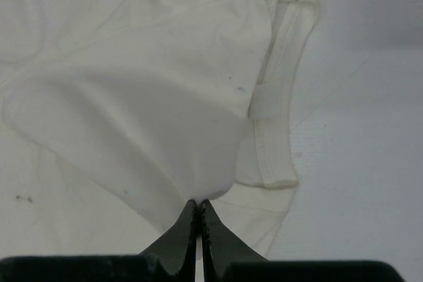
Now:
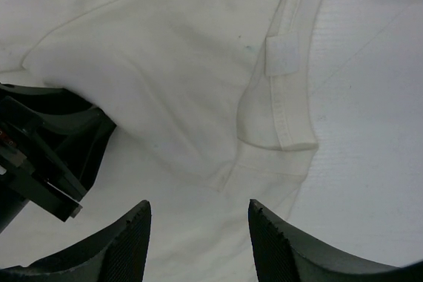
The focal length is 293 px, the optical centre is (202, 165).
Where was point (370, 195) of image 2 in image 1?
[347, 226]
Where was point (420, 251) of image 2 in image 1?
hidden
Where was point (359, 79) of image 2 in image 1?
[337, 122]
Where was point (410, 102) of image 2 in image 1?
[381, 143]
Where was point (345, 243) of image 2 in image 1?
hidden
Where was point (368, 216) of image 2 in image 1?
[345, 244]
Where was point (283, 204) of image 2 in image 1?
[266, 236]
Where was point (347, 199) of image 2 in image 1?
[326, 230]
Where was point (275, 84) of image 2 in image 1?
[259, 127]
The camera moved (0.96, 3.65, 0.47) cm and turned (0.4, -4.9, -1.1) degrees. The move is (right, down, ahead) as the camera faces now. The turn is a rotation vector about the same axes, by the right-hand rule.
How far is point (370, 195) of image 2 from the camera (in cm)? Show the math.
In image 1: (347, 226)
Lens distortion: small
With the camera's turn undone = (347, 226) rotated by (-0.4, 4.9, 1.1) degrees = (379, 234)
Shift in y = 234 − 195 = 39 px
Pixels from centre = 234 − 165 = 69 px
Depth = (focal length × move down − pixels from centre × move ahead) / shift = (293 × 3.65 − 69 × 0.47) / 39 = (1069.45 − 32.43) / 39 = 1037.02 / 39 = 26.6 cm
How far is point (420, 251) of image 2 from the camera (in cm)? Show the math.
In image 1: hidden, so can't triangulate
Depth by eye ≈ 27.5 cm
